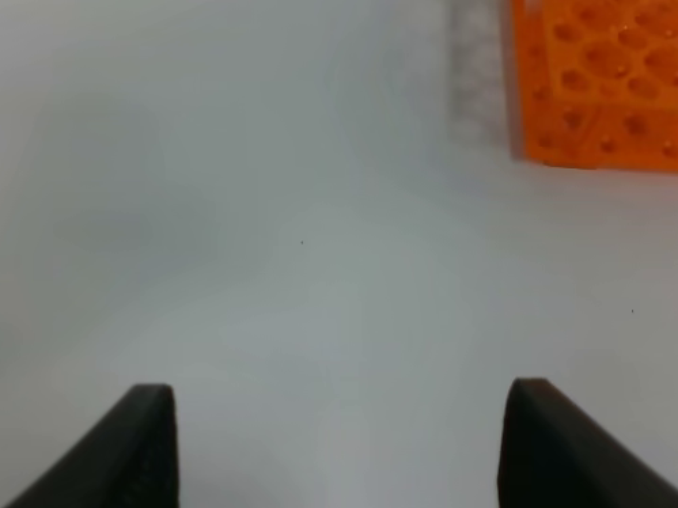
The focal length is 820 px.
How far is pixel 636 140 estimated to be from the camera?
0.470m

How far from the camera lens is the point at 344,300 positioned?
414mm

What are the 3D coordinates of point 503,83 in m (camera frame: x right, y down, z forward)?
(0.101, -0.105, 0.508)

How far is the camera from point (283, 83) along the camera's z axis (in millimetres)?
484

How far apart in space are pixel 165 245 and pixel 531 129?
218 mm

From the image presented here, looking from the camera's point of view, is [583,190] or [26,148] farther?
[583,190]

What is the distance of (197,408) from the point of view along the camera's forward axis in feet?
1.231

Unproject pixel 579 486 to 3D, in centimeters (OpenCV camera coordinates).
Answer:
(3.5, 3.4, 12.3)

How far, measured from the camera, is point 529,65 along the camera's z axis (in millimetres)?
491

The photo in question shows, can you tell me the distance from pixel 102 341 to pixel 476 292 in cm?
18.7

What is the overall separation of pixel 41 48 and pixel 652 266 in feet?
1.193

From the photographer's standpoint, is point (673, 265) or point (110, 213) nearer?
point (110, 213)

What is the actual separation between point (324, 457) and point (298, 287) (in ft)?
0.284

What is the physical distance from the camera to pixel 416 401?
1.282 ft

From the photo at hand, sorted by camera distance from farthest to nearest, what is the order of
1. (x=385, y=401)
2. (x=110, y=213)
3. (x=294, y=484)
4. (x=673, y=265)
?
(x=673, y=265)
(x=110, y=213)
(x=385, y=401)
(x=294, y=484)

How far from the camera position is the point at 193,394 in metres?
0.378

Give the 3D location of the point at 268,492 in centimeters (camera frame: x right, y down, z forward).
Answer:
(-3.1, 10.3, 36.0)

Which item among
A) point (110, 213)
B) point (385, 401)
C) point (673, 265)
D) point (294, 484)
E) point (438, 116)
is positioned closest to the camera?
point (294, 484)

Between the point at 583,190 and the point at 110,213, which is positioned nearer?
the point at 110,213

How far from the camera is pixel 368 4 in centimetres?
52.9

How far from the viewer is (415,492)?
14.52 inches

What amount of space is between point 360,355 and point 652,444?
0.976 feet

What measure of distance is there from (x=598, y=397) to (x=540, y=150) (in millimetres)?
148
